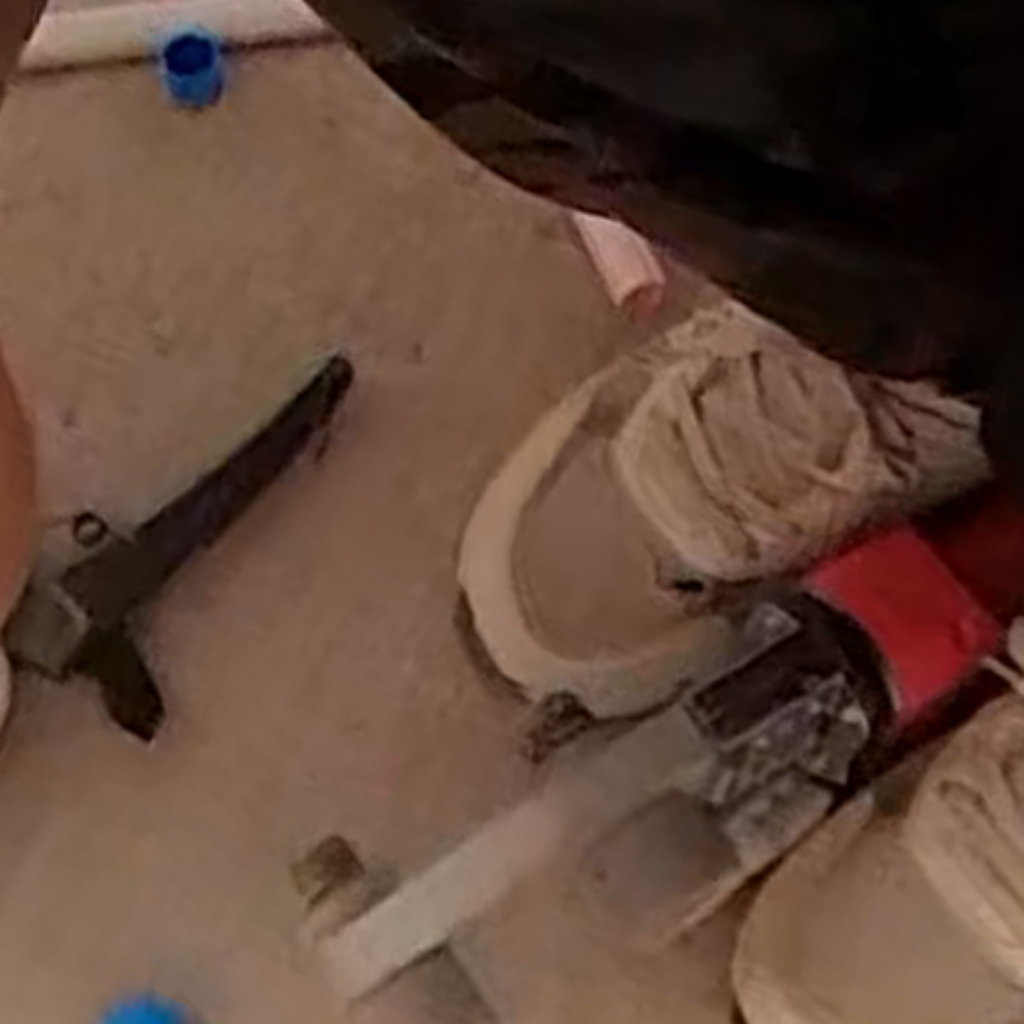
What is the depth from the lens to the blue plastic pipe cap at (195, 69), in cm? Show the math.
Edge pixels: (192, 29), (192, 109)
Real size across the view ~ 3.2 cm
Size in the image = 109 - 29 = 80 px
Focal length ~ 1810 px
Depth = focal length * real size / size in the image = 1810 * 3.2 / 80 = 72.4 cm
